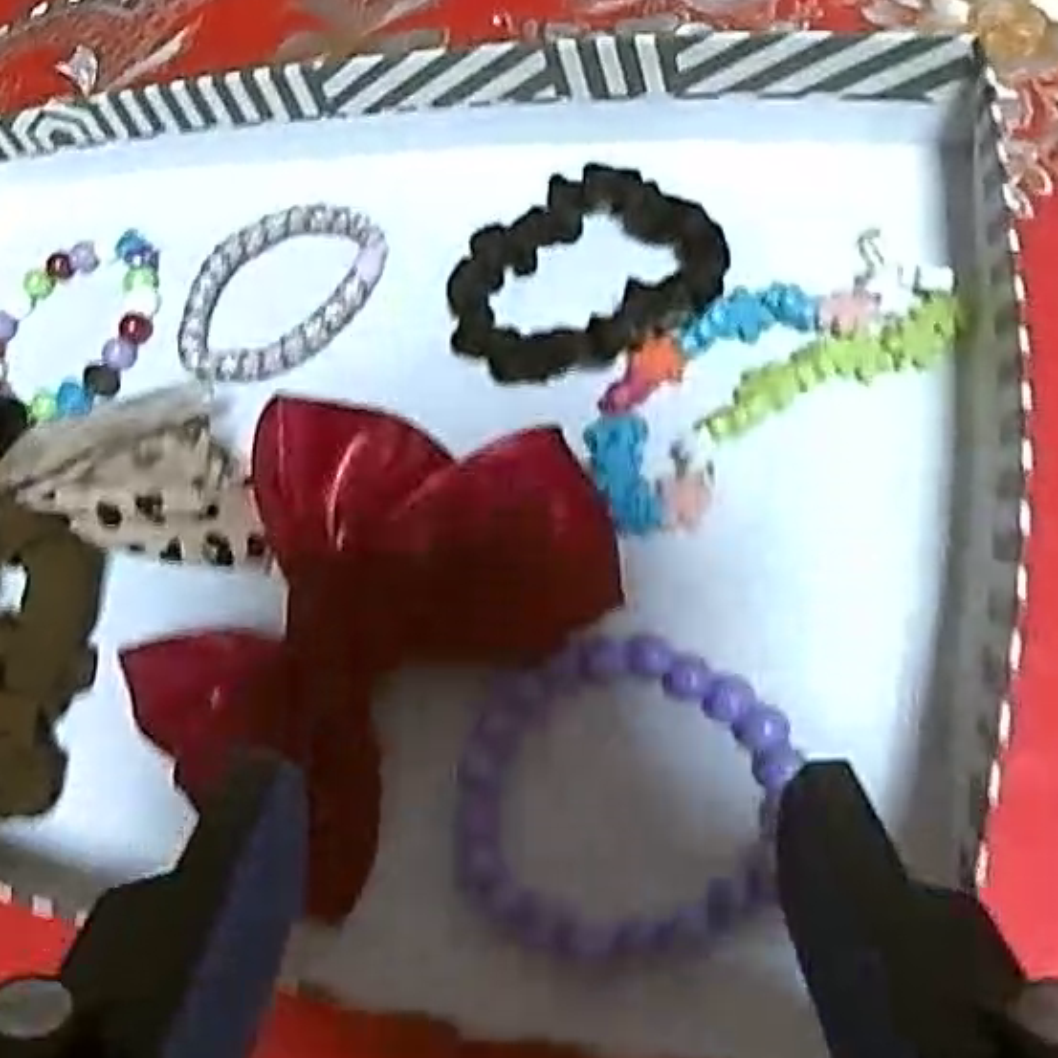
Operator: 90 mm of clearance, enough for the black scrunchie located at (651, 213)? Return a boolean.
Robot: True
Operator: depth from camera for the red bow located at (406, 550)
[millimeters]
Robot: 238 mm.
